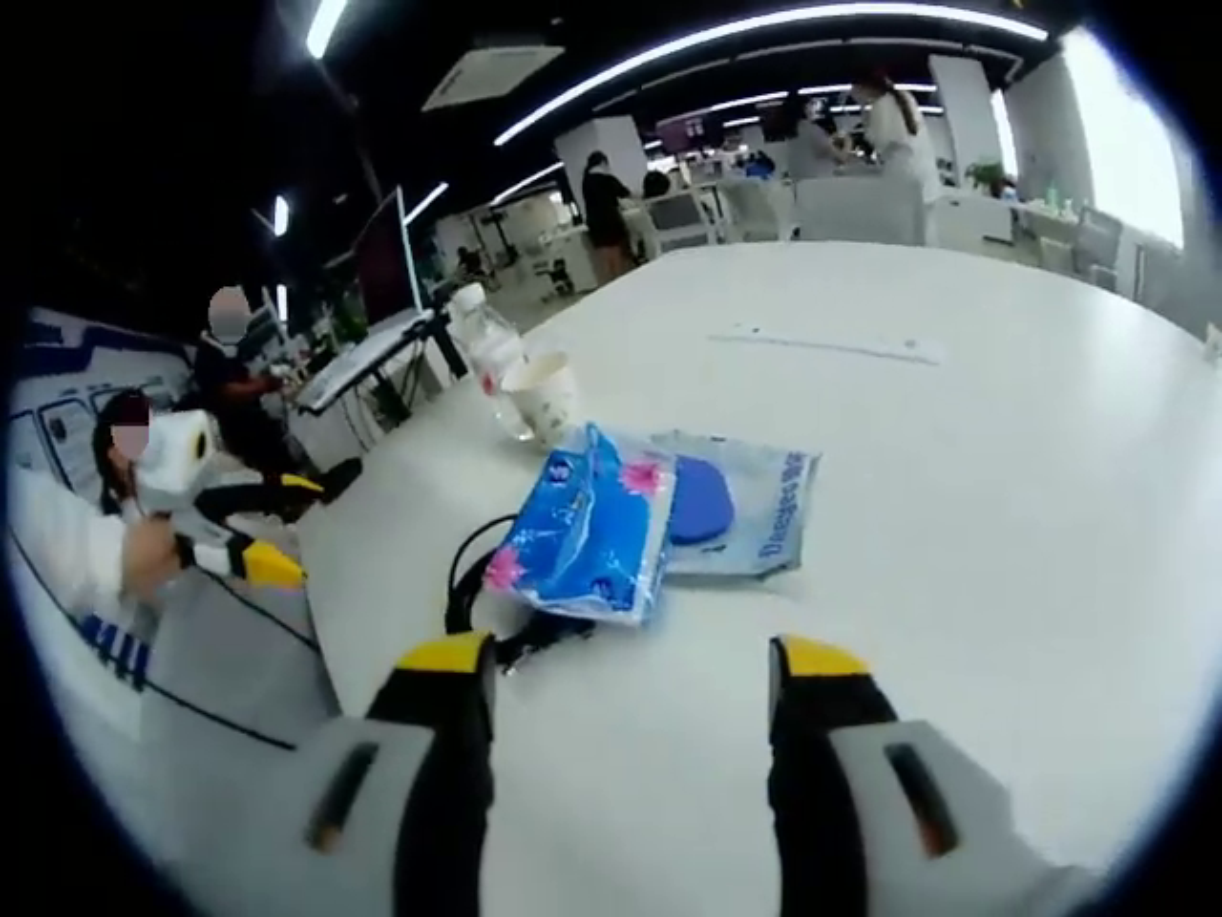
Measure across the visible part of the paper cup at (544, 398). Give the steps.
Real size: about 6.0 cm
Opposite edges: (521, 415), (574, 377)
Size in the image = sqrt((574 - 521)^2 + (415 - 377)^2) = 65 px
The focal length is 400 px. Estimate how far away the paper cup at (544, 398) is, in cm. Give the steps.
Distance = focal length * real size / size in the image = 400 * 6.0 / 65 = 36.9 cm
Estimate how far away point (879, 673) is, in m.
0.15
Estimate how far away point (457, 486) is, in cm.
41.0
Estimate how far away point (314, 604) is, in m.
0.33
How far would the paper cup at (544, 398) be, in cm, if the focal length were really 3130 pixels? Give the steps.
Distance = focal length * real size / size in the image = 3130 * 6.0 / 65 = 288.9 cm
